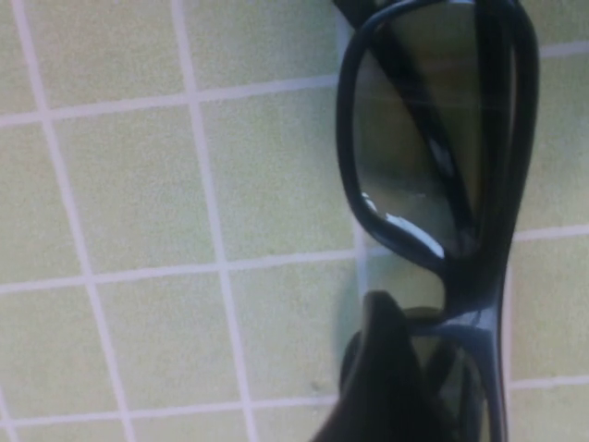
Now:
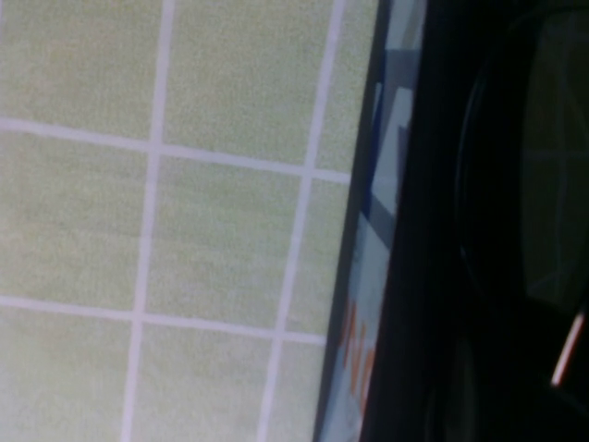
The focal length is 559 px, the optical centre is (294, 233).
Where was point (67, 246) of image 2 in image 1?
out of view
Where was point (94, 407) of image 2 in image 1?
out of view
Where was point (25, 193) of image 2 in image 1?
out of view
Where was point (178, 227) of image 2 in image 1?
out of view
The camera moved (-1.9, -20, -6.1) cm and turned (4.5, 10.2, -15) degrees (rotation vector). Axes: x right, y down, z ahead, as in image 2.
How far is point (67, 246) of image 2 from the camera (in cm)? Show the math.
Match in image 1: out of view, so can't triangulate
Estimated depth ≈ 15.2 cm
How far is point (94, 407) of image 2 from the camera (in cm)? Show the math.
Match in image 1: out of view, so can't triangulate
Estimated depth ≈ 17.0 cm
